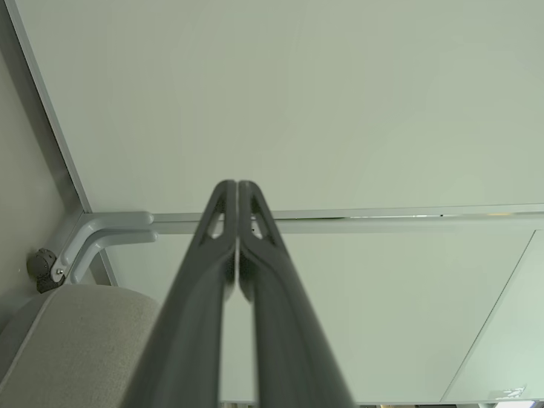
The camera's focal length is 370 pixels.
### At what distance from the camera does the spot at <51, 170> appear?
83.8 cm.

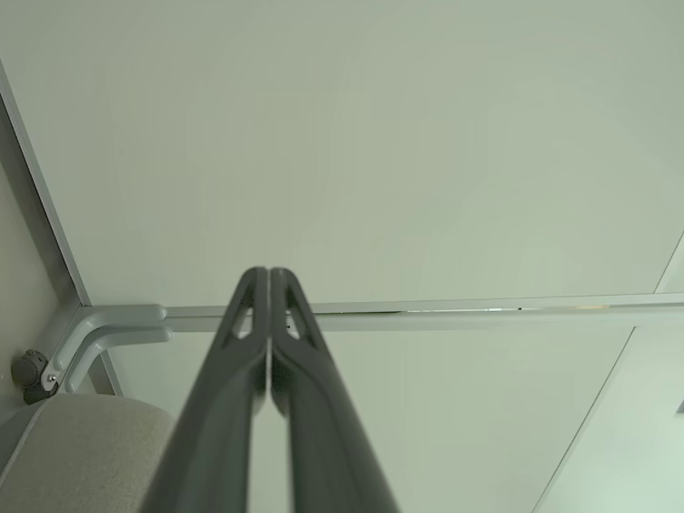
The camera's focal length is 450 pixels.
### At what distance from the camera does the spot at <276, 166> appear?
73.9 cm.

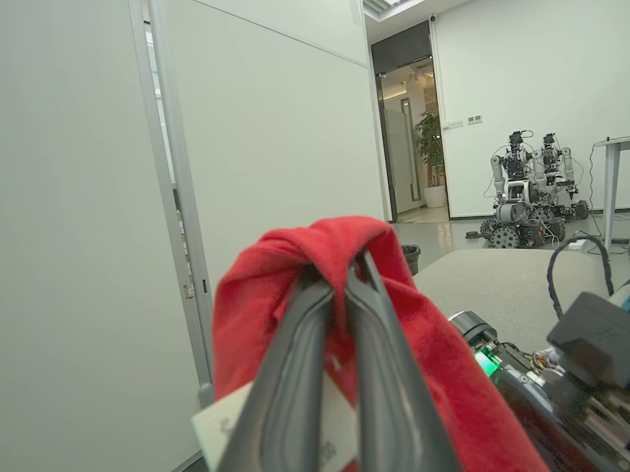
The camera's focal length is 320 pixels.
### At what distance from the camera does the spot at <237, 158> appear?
92.7 cm.

